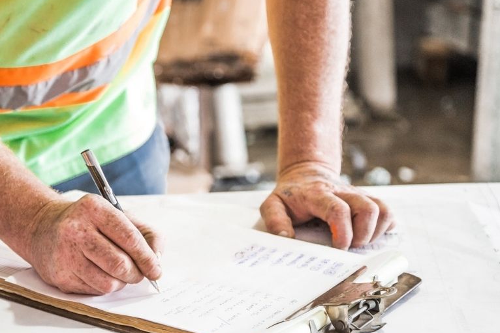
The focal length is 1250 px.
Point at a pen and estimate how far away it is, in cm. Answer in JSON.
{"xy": [105, 187], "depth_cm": 89.1}
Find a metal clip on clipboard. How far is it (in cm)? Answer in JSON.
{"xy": [349, 308], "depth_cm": 79.4}
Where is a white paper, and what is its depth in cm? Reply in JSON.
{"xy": [205, 277], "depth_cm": 85.8}
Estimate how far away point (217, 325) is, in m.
0.792
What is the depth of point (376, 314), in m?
0.804
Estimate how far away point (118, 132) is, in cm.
113.8
